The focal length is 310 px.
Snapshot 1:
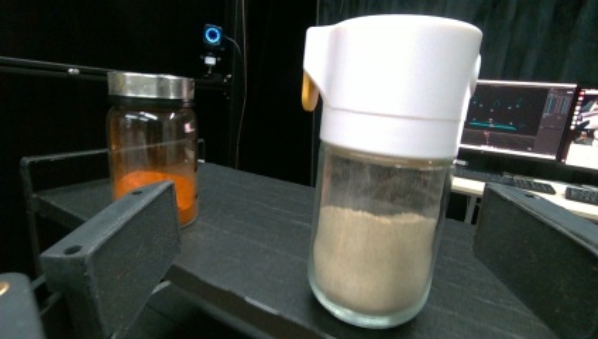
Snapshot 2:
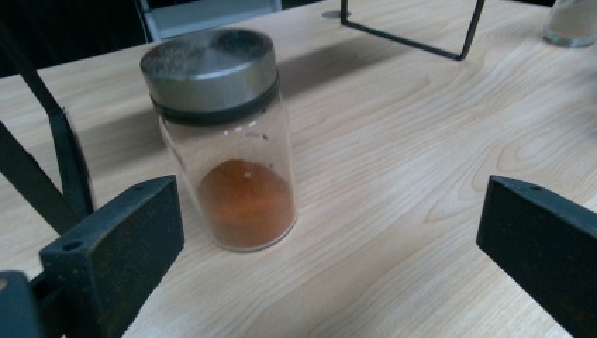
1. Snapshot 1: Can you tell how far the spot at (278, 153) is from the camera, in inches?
55.6 inches
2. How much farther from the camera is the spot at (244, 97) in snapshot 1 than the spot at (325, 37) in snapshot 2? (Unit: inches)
35.0 inches
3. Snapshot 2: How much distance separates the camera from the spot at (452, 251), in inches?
6.1 inches
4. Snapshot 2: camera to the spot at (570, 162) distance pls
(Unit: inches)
7.8 inches
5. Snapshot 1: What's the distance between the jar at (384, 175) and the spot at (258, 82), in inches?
48.5 inches
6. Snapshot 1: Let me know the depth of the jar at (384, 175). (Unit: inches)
4.5 inches
